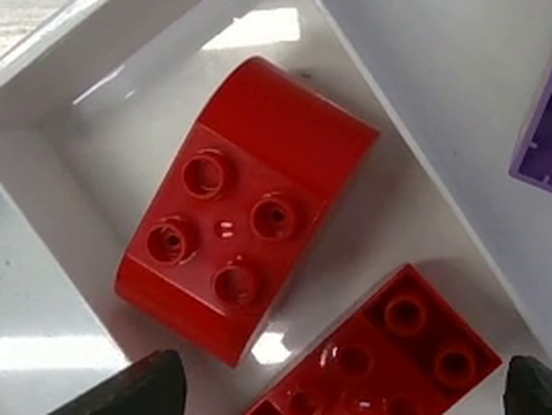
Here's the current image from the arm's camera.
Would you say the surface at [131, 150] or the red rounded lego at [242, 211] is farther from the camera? The surface at [131, 150] is more distant.
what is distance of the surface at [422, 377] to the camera 178mm or so.
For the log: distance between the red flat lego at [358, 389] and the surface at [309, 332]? About 23mm.
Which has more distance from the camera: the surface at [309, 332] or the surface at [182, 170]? The surface at [309, 332], by depth.
